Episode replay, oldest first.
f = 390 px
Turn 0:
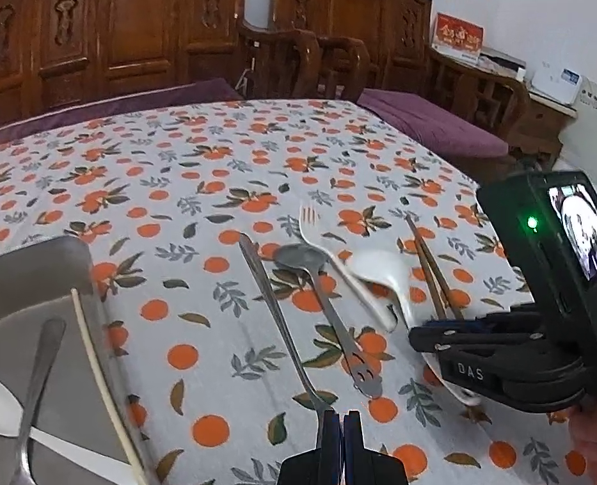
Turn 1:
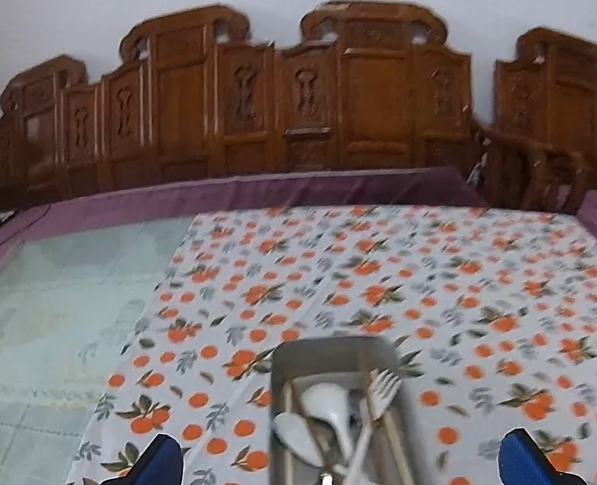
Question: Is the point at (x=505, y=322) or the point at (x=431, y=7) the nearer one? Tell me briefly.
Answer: I'd say the point at (x=505, y=322).

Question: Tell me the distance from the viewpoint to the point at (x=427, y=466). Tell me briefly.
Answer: Its depth is about 29.4 cm.

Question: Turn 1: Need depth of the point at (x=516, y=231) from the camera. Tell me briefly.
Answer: 69.9 cm, roughly.

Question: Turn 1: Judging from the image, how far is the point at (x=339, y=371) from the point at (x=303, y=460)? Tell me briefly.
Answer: Somewhere around 11.3 cm.

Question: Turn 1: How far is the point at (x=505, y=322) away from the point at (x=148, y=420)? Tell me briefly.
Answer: Best guess: 45.5 cm.

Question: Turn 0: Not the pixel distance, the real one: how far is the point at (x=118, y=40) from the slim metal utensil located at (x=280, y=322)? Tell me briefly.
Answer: Estimated: 121.7 cm.

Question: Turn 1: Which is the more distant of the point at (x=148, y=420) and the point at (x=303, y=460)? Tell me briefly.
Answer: The point at (x=148, y=420) is deeper.

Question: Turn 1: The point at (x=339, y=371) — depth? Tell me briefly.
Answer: Around 40.1 cm.

